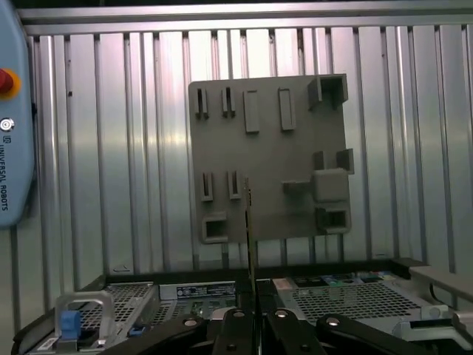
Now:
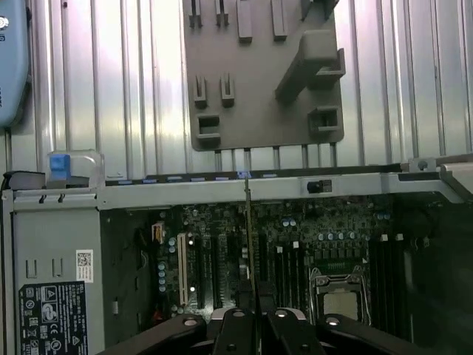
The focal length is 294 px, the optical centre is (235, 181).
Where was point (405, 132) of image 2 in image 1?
[413, 220]
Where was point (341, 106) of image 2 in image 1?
[349, 198]
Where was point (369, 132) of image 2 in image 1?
[377, 222]
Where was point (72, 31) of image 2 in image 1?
[76, 123]
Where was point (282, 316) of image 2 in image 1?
on the gripper
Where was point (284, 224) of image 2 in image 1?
hidden
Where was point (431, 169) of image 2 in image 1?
[443, 316]
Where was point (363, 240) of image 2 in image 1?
hidden
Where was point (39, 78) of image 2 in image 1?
[44, 172]
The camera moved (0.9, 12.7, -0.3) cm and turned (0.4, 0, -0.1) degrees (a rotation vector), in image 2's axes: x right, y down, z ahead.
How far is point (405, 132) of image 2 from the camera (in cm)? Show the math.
Same point in image 1: (413, 220)
Lens distortion: small
With the camera's turn undone = (413, 220) rotated by (-0.4, 0, 0.1) degrees = (413, 222)
Shift in y = 222 - 132 = 90 px
Pixels from centre = 222 - 181 = 41 px
Depth = (focal length * move down - pixels from centre * move ahead) / shift = (294 * 12.7 - 41 * (-0.3)) / 90 = (3733.8 - (-12.3)) / 90 = 3746.1 / 90 = 41.6 cm
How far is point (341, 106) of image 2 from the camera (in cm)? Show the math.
Same point in image 1: (349, 198)
Lens distortion: small
With the camera's turn undone = (349, 198) rotated by (-0.4, 0, 0.1) degrees = (349, 200)
Shift in y = 200 - 106 = 94 px
Pixels from centre = 200 - 181 = 19 px
Depth = (focal length * move down - pixels from centre * move ahead) / shift = (294 * 12.7 - 19 * (-0.3)) / 94 = (3733.8 - (-5.7)) / 94 = 3739.5 / 94 = 39.8 cm
